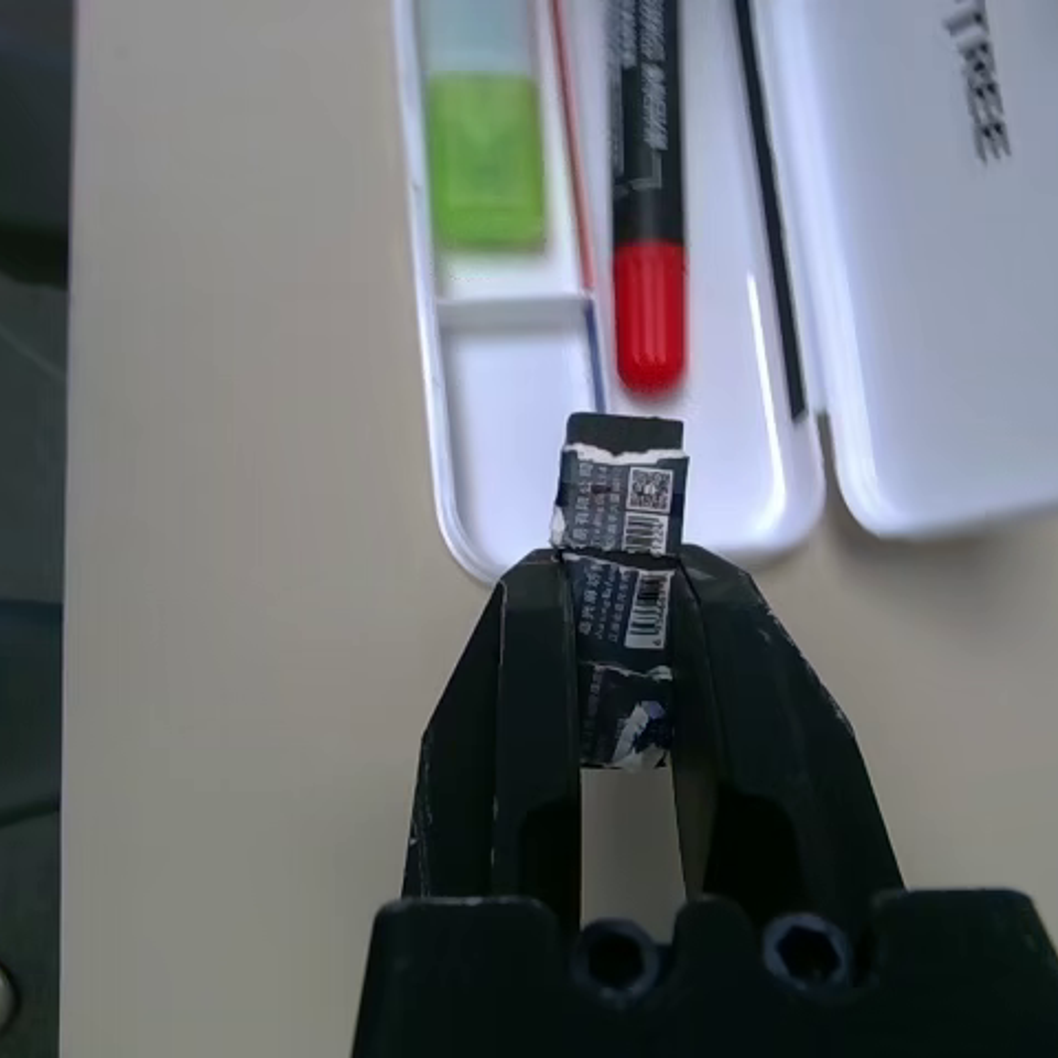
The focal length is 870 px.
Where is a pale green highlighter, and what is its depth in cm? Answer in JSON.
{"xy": [477, 42], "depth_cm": 20.5}
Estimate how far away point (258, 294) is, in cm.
20.0
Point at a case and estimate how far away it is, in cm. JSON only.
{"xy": [1030, 296], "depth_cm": 15.9}
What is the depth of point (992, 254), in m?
0.166
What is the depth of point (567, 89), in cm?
21.3
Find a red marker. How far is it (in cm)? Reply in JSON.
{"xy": [646, 270], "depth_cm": 19.9}
